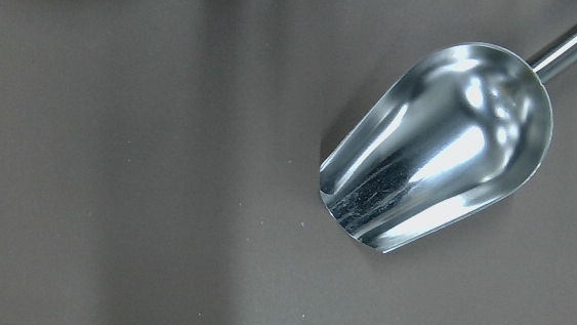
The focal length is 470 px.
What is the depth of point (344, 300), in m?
0.33
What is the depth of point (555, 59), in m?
0.28
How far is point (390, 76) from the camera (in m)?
0.31
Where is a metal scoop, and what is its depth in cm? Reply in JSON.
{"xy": [456, 135], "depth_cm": 29.8}
